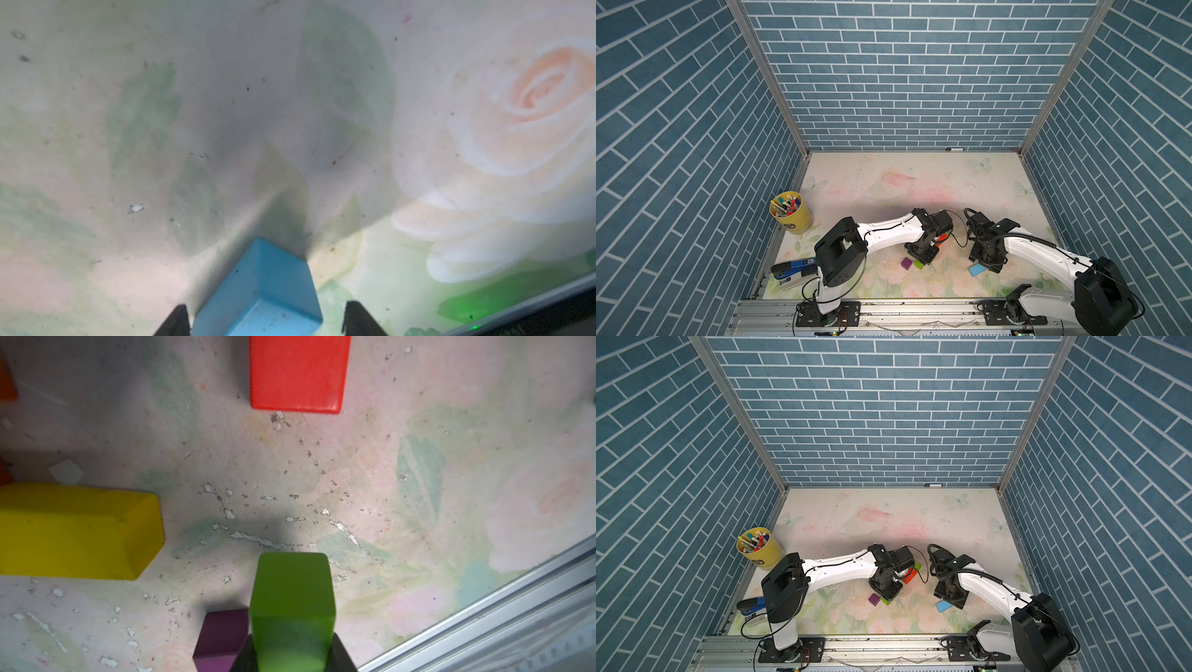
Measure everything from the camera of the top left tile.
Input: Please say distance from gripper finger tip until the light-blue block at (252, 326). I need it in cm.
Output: 0.7 cm.
